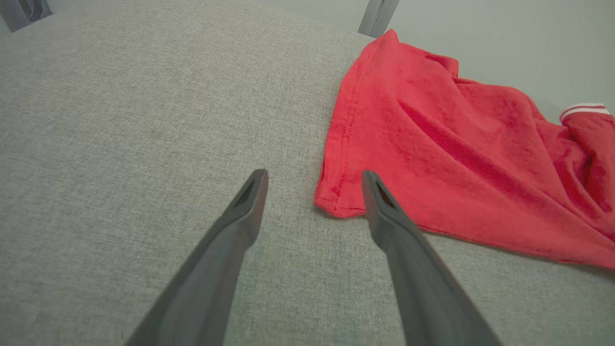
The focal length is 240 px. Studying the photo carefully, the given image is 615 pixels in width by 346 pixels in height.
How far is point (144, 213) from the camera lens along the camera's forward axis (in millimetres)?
126

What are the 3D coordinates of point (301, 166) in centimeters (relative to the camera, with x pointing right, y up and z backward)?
(-0.4, -0.1, -16.5)

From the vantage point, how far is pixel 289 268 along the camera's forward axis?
129mm

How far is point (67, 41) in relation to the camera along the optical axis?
0.196 meters

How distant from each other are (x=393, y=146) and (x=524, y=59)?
0.777m

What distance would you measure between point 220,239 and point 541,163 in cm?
27.1

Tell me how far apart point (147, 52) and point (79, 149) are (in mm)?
113

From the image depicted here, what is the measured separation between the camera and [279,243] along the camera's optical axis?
0.441 ft

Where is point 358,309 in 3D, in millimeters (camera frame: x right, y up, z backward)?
(28, -79, -126)

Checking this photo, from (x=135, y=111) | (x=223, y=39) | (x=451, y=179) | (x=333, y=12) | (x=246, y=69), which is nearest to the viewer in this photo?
(x=135, y=111)

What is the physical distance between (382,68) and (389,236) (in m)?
0.220

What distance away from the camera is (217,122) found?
0.561 ft

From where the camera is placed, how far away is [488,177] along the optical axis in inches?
7.53

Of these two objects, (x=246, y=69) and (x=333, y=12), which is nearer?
(x=246, y=69)

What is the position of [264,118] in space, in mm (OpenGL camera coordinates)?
(-33, 36, -183)

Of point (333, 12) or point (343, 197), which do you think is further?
point (333, 12)

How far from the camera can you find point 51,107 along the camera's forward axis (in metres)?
0.148

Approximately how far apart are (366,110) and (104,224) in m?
0.194

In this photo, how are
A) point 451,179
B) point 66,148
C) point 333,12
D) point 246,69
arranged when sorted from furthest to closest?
1. point 333,12
2. point 246,69
3. point 451,179
4. point 66,148

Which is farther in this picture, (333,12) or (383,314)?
(333,12)

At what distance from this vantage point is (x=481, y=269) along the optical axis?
15.3 centimetres

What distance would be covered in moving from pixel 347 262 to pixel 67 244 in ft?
0.478

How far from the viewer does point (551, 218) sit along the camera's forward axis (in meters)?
0.175
